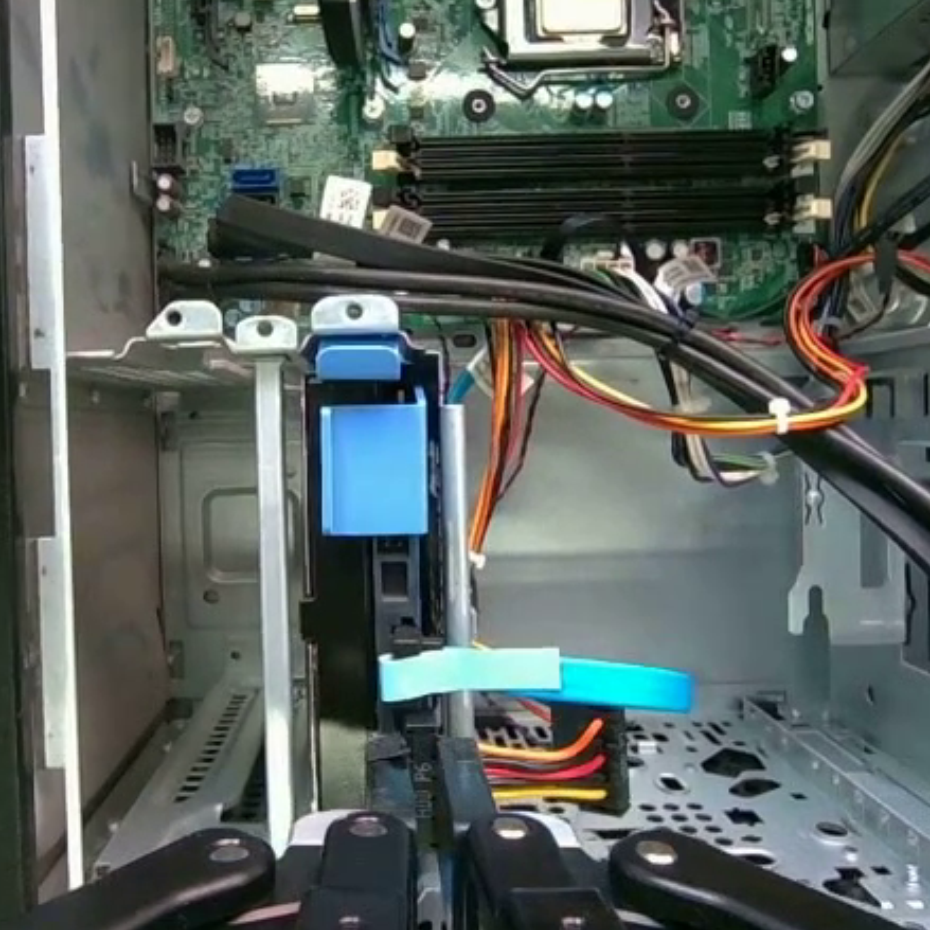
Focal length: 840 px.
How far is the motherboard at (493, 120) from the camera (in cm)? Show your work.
Real size ~ 24.5 cm
Endpoints: (153, 120), (818, 120)
Size in pixels = 818 - 153 = 665 px
Distance from the camera = focal length * real size / size in pixels = 840 * 24.5 / 665 = 30.9 cm
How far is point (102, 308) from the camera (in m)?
0.250
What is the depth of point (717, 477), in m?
0.274
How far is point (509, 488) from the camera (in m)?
0.325
